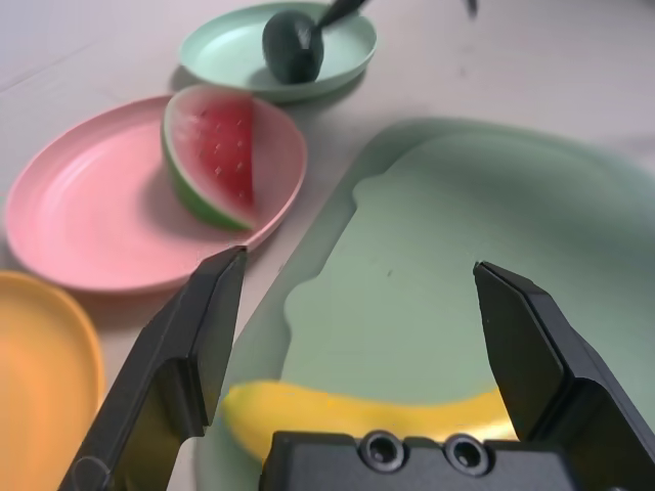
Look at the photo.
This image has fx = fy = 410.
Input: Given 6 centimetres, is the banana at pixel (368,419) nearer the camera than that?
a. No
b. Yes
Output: a. No
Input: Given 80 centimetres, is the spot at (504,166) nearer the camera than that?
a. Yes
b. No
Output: a. Yes
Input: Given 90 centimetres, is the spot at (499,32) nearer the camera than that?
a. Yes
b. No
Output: a. Yes
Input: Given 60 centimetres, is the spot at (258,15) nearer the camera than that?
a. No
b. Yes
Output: b. Yes
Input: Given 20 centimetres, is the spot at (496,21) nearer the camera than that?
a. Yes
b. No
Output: b. No
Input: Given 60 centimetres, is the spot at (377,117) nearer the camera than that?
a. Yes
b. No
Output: a. Yes
